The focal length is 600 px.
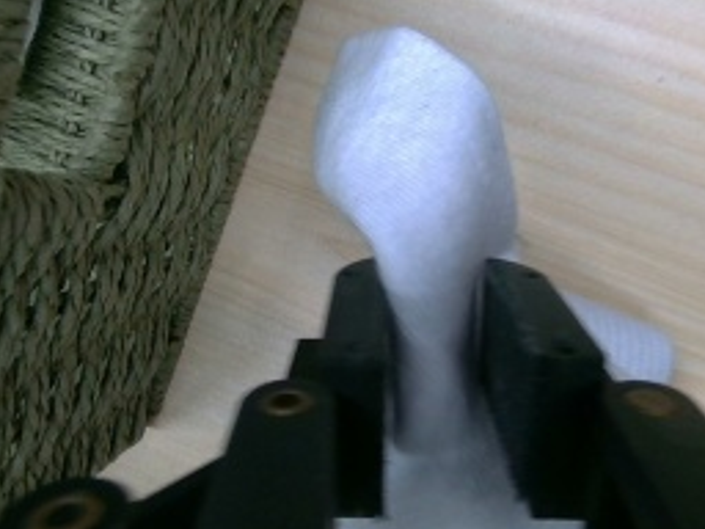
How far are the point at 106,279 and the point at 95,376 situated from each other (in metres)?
0.03

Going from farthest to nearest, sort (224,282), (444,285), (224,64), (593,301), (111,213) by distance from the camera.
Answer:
(224,282), (593,301), (224,64), (111,213), (444,285)

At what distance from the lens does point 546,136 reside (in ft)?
0.56

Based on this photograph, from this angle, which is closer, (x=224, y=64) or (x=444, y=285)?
(x=444, y=285)

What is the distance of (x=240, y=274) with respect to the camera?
0.619 feet

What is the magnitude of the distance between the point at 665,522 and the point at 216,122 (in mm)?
134

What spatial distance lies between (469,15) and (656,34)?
0.171ft

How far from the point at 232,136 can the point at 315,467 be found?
0.12 meters

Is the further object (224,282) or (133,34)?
(224,282)

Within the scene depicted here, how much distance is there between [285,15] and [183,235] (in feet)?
0.22

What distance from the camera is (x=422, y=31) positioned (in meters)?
0.17

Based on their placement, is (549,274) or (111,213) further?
(549,274)

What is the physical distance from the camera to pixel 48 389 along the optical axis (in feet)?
0.43

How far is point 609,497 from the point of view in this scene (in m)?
0.07

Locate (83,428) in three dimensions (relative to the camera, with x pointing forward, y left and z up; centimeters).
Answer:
(15.0, 6.6, -4.0)

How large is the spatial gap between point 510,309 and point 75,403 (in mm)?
107

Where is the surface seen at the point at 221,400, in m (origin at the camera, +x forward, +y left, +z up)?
(0.194, 0.042, -0.044)

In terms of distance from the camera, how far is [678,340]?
0.17 meters

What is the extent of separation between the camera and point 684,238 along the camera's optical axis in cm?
16.6

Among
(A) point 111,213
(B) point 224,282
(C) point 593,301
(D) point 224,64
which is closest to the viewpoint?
(A) point 111,213

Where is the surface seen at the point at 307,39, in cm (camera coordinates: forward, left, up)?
(17.8, 1.3, 6.6)

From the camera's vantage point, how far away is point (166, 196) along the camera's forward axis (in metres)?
0.15

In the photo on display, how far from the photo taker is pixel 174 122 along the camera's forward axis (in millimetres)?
137
